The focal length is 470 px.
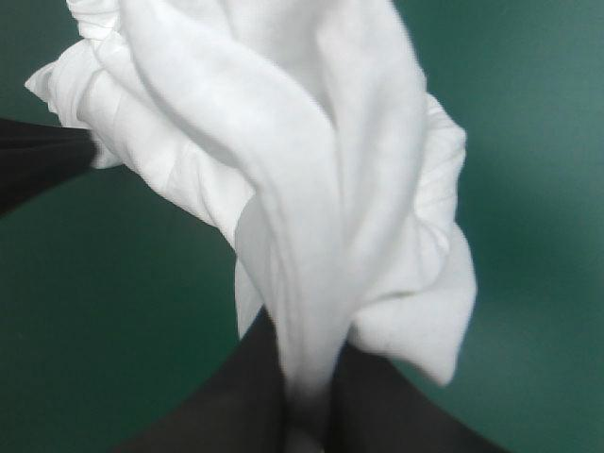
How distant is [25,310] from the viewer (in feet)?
1.390

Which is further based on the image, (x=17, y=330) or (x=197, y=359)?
(x=17, y=330)

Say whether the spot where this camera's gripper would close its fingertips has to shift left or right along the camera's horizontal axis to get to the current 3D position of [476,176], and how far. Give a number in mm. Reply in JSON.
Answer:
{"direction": "right", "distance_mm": 90}

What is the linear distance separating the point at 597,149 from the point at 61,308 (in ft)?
1.318

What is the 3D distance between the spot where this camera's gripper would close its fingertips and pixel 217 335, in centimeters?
21.2

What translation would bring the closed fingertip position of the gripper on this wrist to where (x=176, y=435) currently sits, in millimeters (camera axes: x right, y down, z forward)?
(-18, -2, -60)

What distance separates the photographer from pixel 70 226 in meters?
0.395

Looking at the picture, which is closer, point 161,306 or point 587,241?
point 587,241

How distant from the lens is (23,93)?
426mm

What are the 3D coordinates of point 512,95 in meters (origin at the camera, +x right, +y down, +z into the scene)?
(0.106, -0.055, 0.236)

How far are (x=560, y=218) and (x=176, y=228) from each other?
0.798 feet

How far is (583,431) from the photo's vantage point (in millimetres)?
218

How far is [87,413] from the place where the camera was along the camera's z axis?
15.12 inches

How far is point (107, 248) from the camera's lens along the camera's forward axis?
1.229ft

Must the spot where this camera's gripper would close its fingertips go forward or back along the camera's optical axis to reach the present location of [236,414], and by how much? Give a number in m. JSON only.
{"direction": "back", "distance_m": 0.054}

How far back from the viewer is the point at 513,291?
0.234 meters

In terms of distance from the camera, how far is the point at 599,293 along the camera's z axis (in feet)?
0.712

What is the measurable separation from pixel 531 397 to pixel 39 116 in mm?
427

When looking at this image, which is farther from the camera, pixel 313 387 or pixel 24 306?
pixel 24 306

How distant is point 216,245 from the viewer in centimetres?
32.0

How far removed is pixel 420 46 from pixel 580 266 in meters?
0.138

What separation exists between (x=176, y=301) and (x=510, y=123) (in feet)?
0.810

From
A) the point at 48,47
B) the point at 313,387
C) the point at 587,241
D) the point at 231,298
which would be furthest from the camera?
the point at 48,47

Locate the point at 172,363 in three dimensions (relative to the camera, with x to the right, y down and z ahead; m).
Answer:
(-0.093, 0.115, 0.339)

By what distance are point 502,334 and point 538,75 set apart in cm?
12.9

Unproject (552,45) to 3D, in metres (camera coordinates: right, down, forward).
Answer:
(0.122, -0.077, 0.228)

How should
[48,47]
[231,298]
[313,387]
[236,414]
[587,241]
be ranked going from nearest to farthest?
[236,414] < [313,387] < [587,241] < [231,298] < [48,47]
